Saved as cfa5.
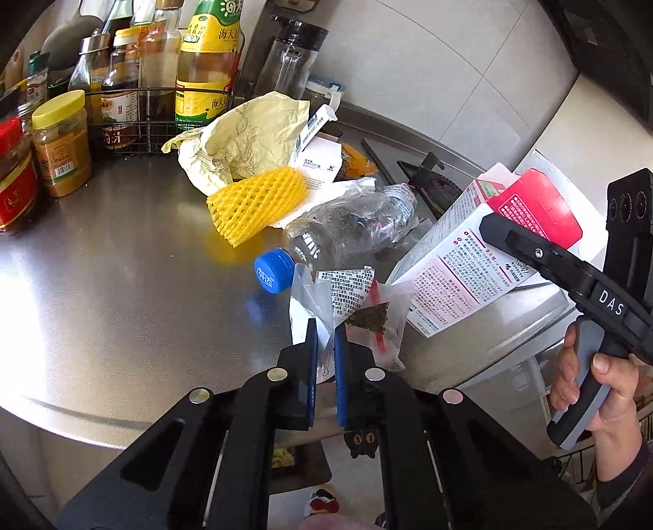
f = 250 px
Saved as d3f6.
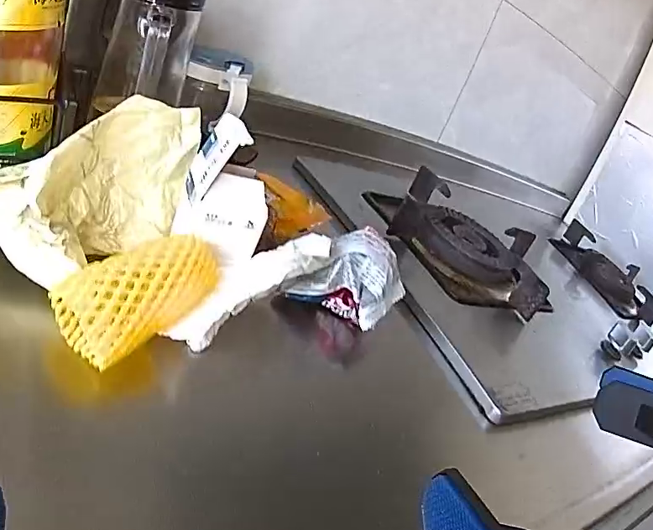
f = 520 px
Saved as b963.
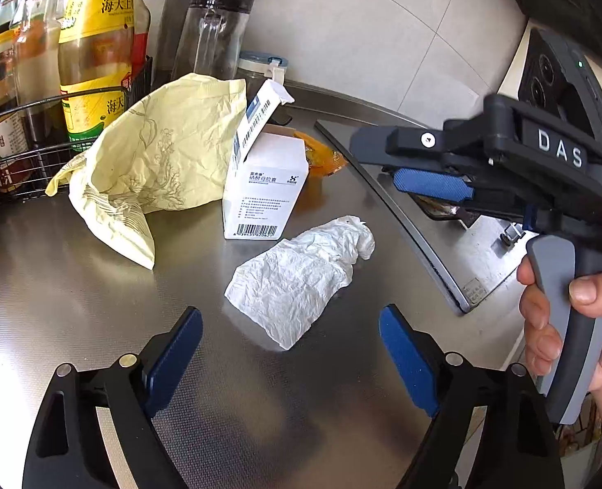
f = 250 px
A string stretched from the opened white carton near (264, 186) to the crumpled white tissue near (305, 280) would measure 6.9 centimeters.
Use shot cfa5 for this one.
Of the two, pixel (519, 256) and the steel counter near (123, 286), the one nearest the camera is pixel (519, 256).
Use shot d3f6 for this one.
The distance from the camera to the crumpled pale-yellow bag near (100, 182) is 30.5 centimeters.
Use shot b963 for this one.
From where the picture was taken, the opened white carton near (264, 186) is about 15.9 centimeters away.
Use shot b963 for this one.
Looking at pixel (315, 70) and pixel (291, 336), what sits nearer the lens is pixel (291, 336).
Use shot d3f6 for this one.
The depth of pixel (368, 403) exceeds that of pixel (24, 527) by 15.9 centimeters.
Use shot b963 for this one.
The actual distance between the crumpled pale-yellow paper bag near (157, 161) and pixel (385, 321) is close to 17.6 centimeters.
